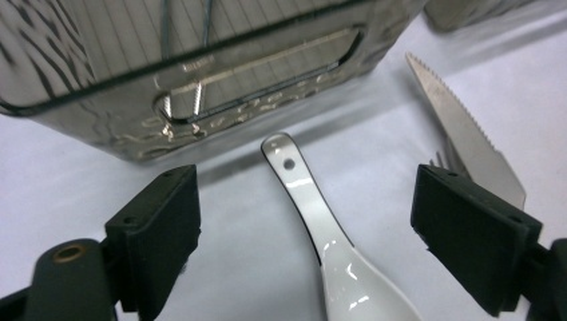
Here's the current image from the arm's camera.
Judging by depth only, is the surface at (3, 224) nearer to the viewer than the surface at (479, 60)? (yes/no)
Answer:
Yes
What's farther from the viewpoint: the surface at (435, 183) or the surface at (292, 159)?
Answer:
The surface at (292, 159)
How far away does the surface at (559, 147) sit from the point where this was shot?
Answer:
17.0 centimetres
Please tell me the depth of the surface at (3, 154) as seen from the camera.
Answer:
14.4 centimetres
